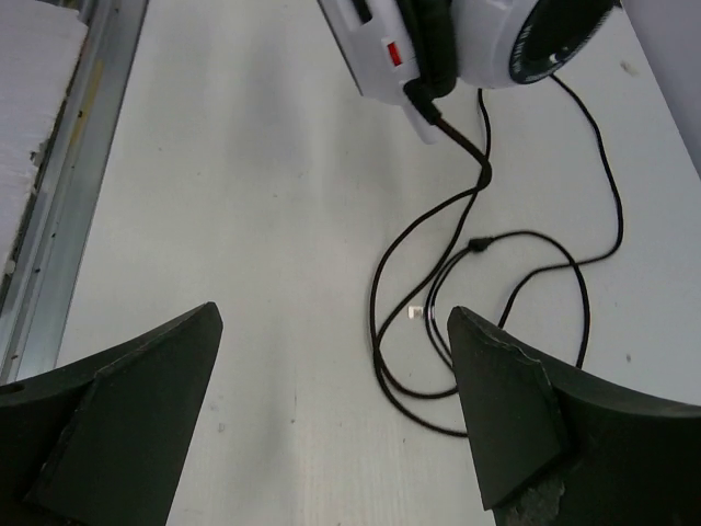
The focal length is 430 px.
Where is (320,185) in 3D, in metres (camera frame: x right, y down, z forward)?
(-0.028, -0.076, 0.389)

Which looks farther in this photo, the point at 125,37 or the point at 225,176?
the point at 125,37

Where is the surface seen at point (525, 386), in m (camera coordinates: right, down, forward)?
(0.036, 0.024, 0.089)

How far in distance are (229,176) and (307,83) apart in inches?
5.66

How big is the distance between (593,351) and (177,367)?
39.8cm

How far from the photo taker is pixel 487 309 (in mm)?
385

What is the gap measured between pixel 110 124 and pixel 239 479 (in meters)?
0.300

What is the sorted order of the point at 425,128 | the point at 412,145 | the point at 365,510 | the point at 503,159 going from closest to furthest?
the point at 425,128
the point at 365,510
the point at 412,145
the point at 503,159

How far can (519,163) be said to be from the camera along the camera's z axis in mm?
478

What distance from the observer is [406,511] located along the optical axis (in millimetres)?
296

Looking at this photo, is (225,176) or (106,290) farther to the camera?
(225,176)

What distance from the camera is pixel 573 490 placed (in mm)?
72

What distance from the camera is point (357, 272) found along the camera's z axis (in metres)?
0.363

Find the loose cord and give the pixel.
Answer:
(482, 247)

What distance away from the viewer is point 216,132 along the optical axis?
380 millimetres

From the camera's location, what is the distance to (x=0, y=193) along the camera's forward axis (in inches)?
11.94

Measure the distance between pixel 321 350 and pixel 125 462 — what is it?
0.240 m

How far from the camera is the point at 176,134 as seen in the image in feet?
1.206
